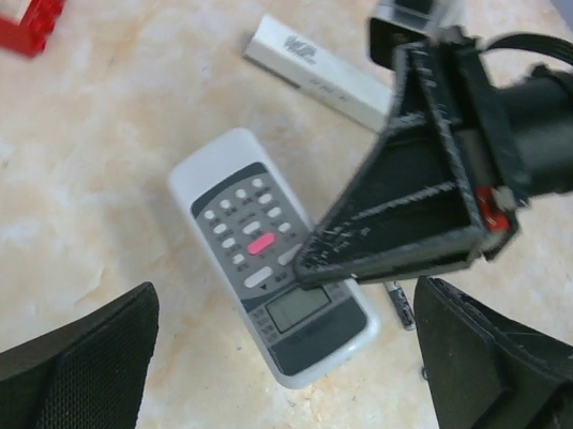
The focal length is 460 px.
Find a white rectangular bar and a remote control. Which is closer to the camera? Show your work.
White rectangular bar: at (317, 65), depth ~ 36.2 cm
Remote control: at (254, 225), depth ~ 22.5 cm
Compare the depths: 22.5 < 36.2
Closer to the camera: remote control
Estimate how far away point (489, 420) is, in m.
0.099
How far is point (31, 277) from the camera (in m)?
0.260
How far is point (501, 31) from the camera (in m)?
0.526
